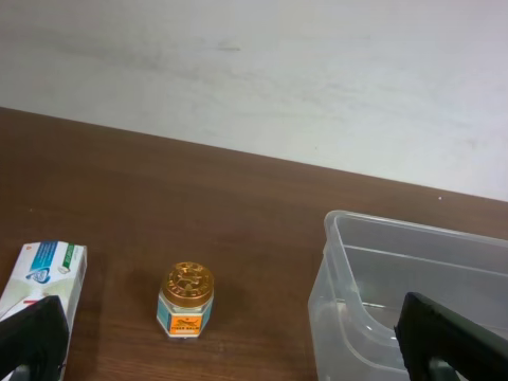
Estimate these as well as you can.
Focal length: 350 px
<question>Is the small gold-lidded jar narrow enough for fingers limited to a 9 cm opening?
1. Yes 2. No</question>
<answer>1</answer>
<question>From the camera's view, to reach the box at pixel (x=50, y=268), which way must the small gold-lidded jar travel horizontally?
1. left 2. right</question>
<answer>1</answer>
